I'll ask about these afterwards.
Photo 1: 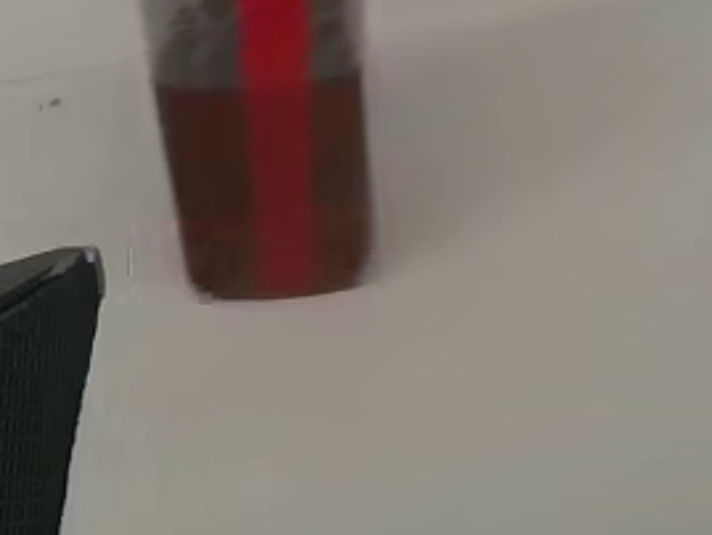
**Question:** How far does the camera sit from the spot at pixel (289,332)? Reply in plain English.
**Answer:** About 233 mm.

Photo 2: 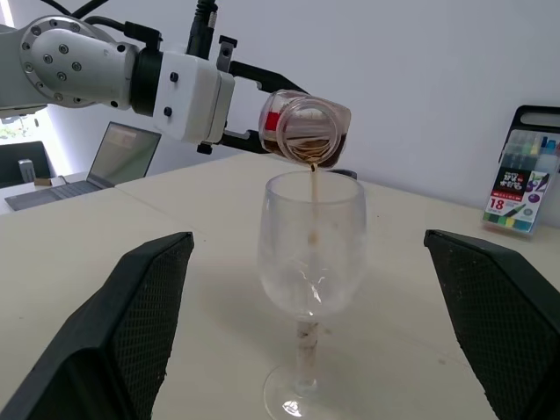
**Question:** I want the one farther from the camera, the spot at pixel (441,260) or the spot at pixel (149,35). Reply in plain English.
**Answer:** The spot at pixel (149,35) is further away.

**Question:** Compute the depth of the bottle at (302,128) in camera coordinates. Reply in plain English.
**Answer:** Maybe 206 mm.

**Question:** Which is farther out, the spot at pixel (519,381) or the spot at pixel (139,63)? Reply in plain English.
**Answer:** The spot at pixel (139,63) lies farther out.

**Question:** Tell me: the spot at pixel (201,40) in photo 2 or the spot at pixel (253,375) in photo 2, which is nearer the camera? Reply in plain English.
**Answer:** The spot at pixel (201,40) in photo 2 is closest.

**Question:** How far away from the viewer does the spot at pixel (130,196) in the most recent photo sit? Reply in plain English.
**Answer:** Close to 676 mm.

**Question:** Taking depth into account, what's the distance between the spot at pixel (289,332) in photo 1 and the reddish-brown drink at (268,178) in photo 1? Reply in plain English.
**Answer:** Approximately 39 mm.

